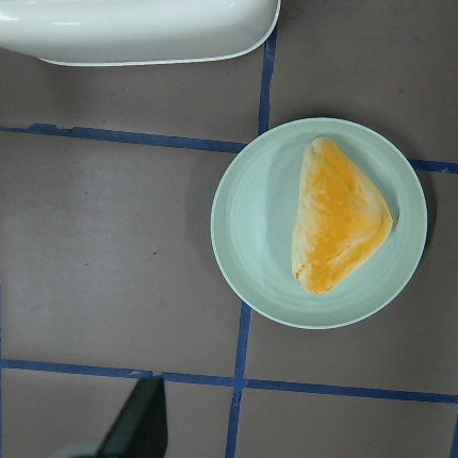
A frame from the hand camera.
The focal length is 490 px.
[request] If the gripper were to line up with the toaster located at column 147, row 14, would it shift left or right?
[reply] Left
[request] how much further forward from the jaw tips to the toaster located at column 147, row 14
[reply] About 5.5in
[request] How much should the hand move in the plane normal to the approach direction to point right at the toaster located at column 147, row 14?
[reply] Left 3.4in, then up 6.1in
